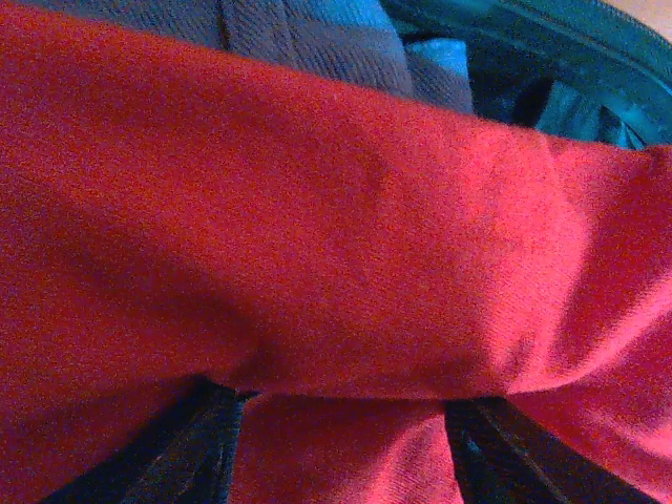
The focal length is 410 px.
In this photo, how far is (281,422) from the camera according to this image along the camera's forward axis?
0.087 meters

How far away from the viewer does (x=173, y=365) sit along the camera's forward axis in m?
0.072

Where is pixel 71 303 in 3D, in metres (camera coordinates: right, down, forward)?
(-0.044, 0.009, 0.067)

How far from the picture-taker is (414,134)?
7.5cm

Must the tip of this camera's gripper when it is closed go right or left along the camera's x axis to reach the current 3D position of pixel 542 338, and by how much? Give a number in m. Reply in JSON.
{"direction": "right", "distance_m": 0.040}

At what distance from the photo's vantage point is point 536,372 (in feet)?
0.268

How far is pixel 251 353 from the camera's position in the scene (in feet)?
0.238

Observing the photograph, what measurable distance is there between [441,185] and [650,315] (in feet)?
0.192

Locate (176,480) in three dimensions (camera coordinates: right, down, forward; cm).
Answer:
(-2.7, 3.8, 6.8)

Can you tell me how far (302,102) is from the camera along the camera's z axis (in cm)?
7.2

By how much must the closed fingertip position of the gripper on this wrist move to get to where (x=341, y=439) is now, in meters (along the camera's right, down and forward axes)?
(-0.001, 0.007, -0.008)

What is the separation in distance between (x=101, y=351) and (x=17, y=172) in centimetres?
3.1

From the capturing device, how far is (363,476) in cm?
8.7

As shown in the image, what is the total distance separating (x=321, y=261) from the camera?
70 mm

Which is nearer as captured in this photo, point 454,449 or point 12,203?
point 12,203

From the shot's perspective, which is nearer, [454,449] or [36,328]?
[36,328]

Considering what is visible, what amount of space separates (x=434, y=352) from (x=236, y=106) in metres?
0.056

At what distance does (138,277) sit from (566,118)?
129mm

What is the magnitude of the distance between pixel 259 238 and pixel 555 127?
0.106m

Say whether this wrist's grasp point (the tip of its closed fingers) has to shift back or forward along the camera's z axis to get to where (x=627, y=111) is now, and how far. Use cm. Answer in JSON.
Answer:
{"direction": "forward", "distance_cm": 3.5}

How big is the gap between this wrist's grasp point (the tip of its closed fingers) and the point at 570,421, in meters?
0.055

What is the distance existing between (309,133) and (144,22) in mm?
39

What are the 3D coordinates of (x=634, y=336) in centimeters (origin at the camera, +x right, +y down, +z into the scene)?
(6.9, 2.0, 9.4)

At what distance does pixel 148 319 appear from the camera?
7.0 cm
